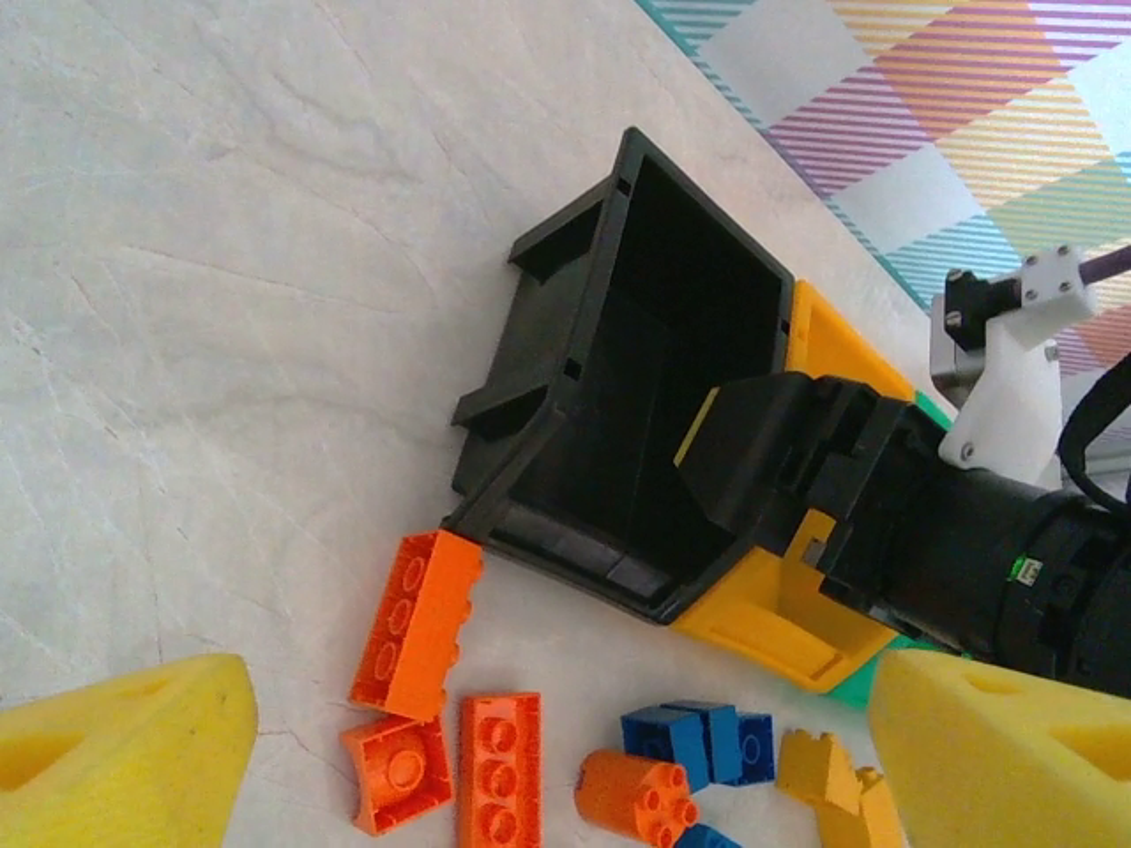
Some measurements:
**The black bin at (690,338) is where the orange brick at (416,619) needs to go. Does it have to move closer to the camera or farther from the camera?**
farther

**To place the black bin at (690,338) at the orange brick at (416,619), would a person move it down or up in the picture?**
down

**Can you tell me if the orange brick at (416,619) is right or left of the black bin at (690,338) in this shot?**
left

